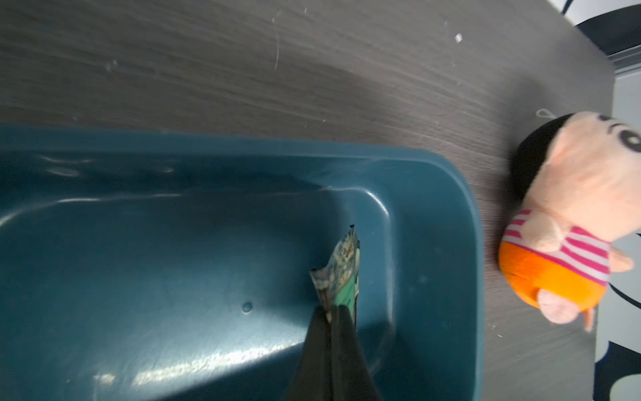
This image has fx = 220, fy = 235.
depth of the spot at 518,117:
25.6cm
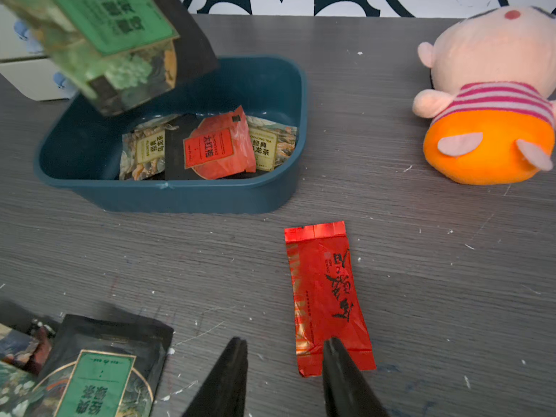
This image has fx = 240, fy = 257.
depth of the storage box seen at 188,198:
20.9cm
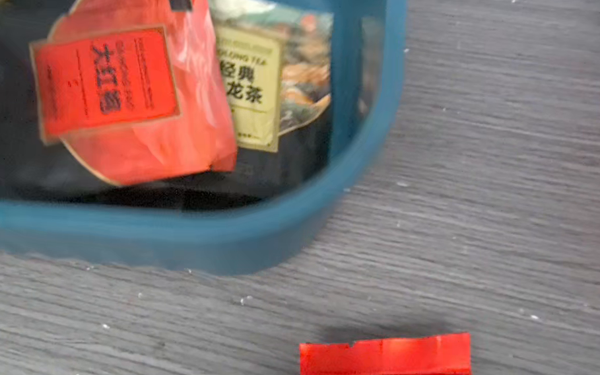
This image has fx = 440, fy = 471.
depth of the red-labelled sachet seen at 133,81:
14.5cm
